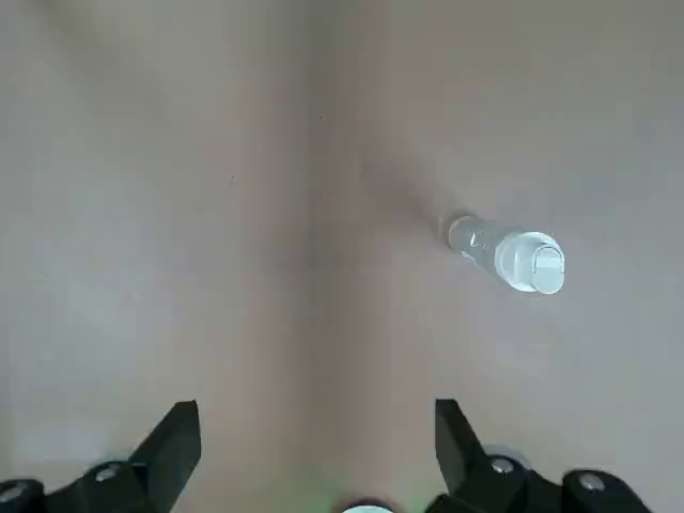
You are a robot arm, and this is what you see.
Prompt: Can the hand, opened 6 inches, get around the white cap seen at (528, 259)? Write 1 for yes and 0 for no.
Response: 1

